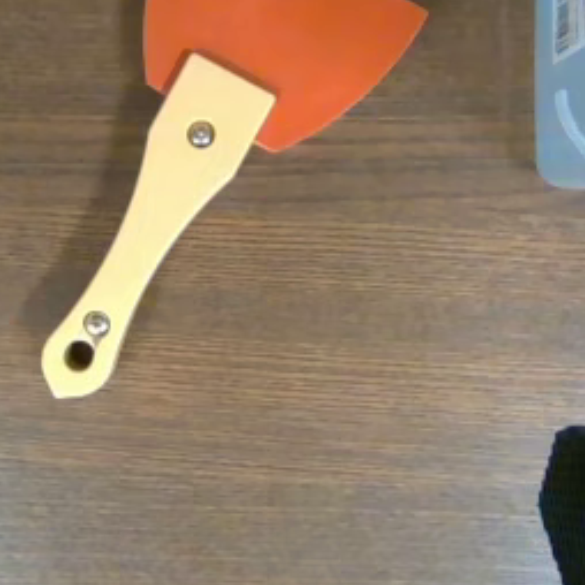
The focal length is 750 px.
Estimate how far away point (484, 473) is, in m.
0.268
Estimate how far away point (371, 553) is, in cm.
26.9
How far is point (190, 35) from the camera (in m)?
0.265
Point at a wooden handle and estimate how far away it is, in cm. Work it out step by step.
Location: (217, 109)
Opposite edges: (61, 397), (234, 74)
Size in the image = √((234 − 61)² + (397 − 74)²) = 366 px
Physical size ≈ 12.7 cm
Distance = focal length × physical size ÷ size in the image = 750 × 12.7 ÷ 366 = 26.0 cm
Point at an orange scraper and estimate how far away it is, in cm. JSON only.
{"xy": [277, 33], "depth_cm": 26.4}
